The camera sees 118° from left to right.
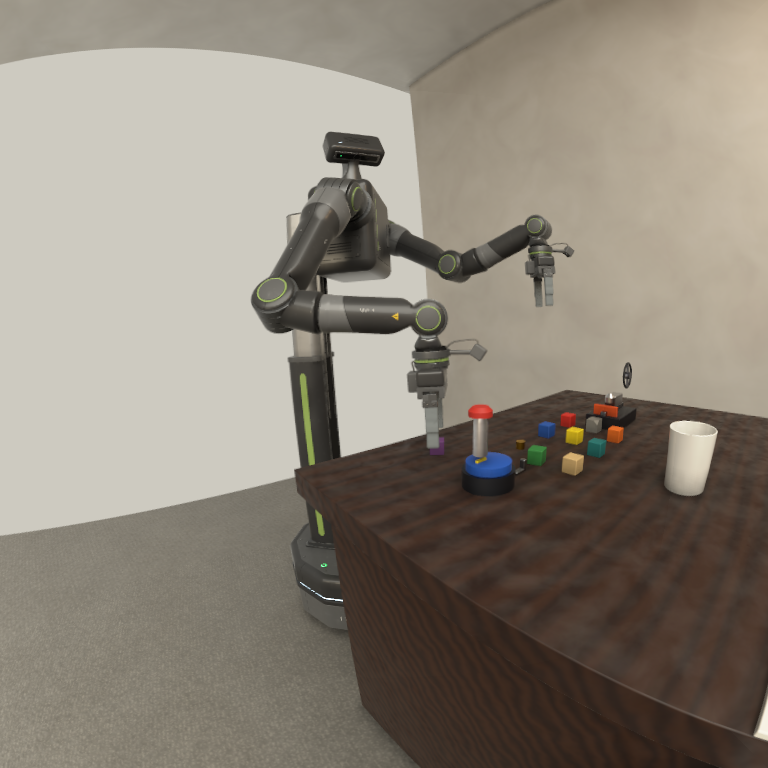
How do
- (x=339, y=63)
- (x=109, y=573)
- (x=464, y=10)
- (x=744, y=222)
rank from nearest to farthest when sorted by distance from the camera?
1. (x=744, y=222)
2. (x=109, y=573)
3. (x=464, y=10)
4. (x=339, y=63)

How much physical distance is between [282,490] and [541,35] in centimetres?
333.2

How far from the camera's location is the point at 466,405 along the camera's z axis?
2.56 m

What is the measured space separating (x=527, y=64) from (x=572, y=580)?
8.467 feet

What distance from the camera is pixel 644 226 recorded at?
1.35 metres

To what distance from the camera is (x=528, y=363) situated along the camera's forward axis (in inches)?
81.94

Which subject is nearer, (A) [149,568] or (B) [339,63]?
(A) [149,568]

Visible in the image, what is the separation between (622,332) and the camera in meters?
1.56

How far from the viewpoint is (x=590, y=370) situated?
174.8cm

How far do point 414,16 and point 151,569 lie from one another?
11.351 feet

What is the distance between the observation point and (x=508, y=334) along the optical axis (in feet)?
7.13

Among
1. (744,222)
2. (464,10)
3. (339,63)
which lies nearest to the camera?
(744,222)

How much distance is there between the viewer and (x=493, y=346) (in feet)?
7.50

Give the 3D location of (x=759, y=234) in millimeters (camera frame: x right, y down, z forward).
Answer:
(1552, -618, 891)

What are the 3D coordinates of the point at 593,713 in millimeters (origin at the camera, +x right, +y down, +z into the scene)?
(205, 323, 223)

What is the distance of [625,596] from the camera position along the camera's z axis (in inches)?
10.33

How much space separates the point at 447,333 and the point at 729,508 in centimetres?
233.7

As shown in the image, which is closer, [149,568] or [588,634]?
[588,634]

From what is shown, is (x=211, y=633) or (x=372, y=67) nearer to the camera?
(x=211, y=633)

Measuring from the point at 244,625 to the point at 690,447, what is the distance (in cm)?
140.1

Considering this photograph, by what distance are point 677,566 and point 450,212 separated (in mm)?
2527

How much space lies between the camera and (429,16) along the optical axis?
155.5cm

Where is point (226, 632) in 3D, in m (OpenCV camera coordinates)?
(-0.559, 0.882, 1.042)
